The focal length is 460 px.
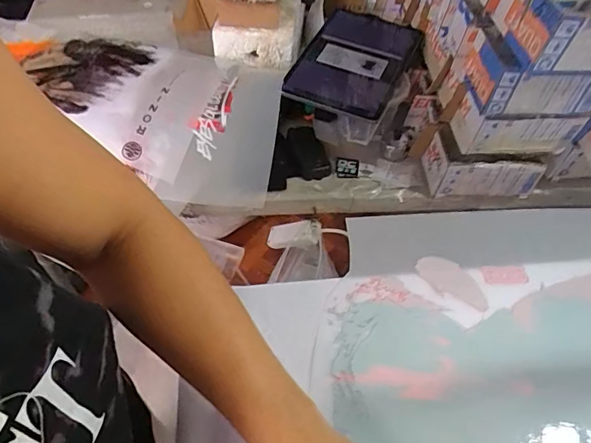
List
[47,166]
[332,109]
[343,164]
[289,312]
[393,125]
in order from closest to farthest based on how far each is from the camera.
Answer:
[47,166] < [289,312] < [332,109] < [343,164] < [393,125]

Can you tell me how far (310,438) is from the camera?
0.339 metres

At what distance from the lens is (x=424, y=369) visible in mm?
435

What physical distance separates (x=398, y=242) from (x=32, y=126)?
378mm

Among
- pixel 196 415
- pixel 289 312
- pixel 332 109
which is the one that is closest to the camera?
pixel 196 415

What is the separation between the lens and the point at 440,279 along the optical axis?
19.32 inches

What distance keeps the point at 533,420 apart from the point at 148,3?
1053 millimetres

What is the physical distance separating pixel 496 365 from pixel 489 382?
19mm

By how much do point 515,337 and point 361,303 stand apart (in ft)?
0.511

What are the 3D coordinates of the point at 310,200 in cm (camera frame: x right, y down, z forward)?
(2.3, -3.4, 72.5)

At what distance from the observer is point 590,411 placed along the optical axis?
42.2 cm

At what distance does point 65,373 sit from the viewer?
25.2cm

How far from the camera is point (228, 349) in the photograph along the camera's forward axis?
34.1cm

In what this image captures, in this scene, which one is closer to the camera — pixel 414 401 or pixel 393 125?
pixel 414 401

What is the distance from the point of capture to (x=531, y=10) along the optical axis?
0.513 meters

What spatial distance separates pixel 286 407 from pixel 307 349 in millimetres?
103

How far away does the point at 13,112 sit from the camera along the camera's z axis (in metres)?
0.235

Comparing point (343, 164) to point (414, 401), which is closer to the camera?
point (414, 401)

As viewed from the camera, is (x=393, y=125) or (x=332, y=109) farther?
(x=393, y=125)

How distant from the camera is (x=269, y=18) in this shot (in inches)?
30.69

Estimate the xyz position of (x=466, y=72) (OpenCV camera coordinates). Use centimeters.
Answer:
(23.2, -20.3, 62.7)

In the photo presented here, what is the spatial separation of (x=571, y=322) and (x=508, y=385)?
0.104 metres

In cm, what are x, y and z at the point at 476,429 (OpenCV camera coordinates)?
(16.1, 18.4, 40.8)
